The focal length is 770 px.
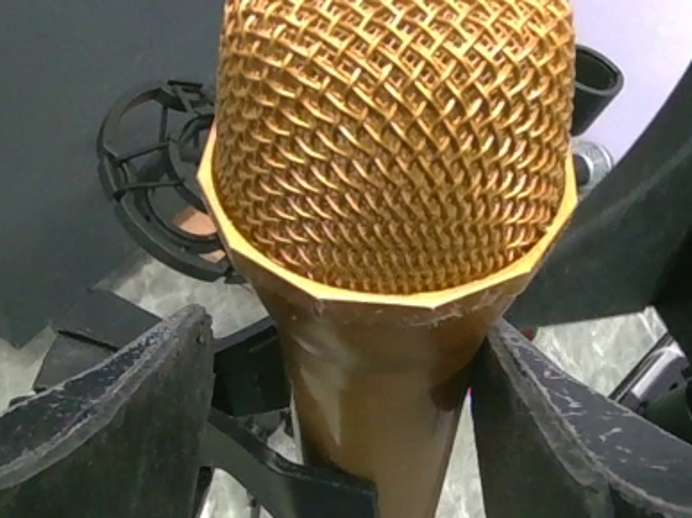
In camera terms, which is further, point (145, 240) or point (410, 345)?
point (145, 240)

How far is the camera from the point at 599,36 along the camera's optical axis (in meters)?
0.839

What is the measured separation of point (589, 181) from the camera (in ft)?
2.503

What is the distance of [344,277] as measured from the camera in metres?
0.106

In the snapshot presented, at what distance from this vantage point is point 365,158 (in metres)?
0.094

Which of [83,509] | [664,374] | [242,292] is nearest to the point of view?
[83,509]

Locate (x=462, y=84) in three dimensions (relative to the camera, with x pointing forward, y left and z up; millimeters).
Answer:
(90, -14, 21)

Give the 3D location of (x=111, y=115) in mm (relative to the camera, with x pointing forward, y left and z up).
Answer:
(325, 98, 60)

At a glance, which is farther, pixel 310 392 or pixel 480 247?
pixel 310 392

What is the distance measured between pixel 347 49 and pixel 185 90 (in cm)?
27.7

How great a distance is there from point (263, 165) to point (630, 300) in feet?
0.636

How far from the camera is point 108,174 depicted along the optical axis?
1.022 feet

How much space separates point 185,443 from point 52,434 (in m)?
0.043

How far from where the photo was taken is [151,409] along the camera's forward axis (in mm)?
107

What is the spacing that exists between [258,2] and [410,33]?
2.0cm

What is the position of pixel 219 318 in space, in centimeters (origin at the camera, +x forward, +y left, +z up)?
(54.0, 8.7, -4.1)

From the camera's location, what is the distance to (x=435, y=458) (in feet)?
0.520

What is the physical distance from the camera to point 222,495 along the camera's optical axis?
47.5cm

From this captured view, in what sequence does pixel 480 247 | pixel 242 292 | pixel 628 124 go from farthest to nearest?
pixel 628 124 > pixel 242 292 > pixel 480 247

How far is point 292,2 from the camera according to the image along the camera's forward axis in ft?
0.300

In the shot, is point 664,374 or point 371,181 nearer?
point 371,181

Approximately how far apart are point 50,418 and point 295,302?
35 mm

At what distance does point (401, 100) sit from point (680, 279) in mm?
194
